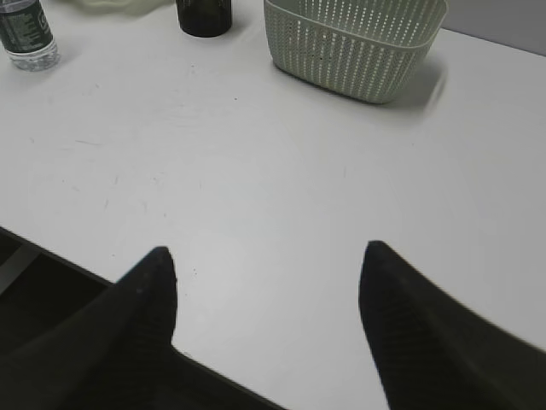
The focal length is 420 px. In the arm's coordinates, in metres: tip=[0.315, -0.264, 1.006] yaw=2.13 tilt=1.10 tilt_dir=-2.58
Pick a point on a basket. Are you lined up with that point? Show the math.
Basket: pixel (354, 43)
Spot straight below the gripper: below the picture
Error right in the picture ≈ 0.098 m
Error up in the picture ≈ 0.351 m
Picture right, in the arm's axes = (cos(yaw), sin(yaw)) = (cos(2.13), sin(2.13)) = (-0.531, 0.848)
Picture up, in the arm's axes = (-sin(yaw), cos(yaw)) = (-0.848, -0.531)
Move = error right × picture right + error up × picture up = 0.098 × (-0.531, 0.848) + 0.351 × (-0.848, -0.531) = (-0.350, -0.103) m
Goal = tip + move = (0.315, -0.264) + (-0.350, -0.103) = (-0.035, -0.367) m
Distance to move = √((-0.350)² + (-0.103)²) = 0.365 m
Lined up (within 0.02 m)? 0.365 ≥ 0.02, so no
